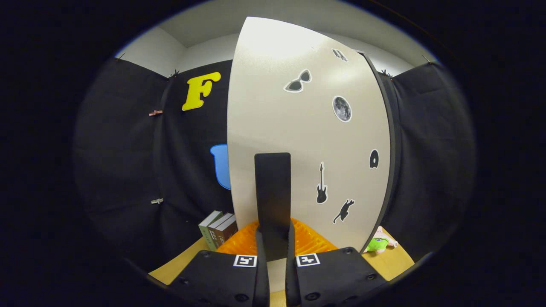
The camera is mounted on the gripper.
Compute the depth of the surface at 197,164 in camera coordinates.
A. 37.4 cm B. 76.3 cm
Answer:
B.
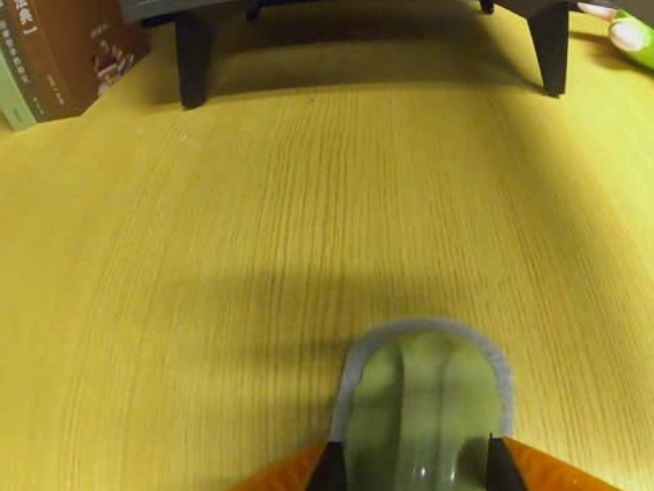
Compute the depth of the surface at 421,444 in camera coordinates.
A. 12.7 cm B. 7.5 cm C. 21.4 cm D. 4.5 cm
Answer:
A.
